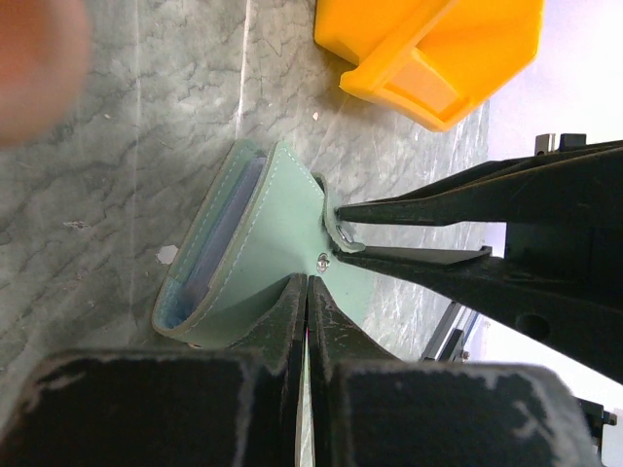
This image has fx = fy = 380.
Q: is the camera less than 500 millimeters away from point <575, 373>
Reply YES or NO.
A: NO.
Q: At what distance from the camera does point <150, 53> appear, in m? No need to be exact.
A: 0.11 meters.
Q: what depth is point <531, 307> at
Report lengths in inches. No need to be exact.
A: 5 inches.
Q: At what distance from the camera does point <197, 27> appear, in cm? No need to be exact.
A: 12 centimeters.
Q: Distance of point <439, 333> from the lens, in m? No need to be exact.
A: 0.42 meters.
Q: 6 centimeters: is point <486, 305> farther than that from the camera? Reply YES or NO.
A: YES.
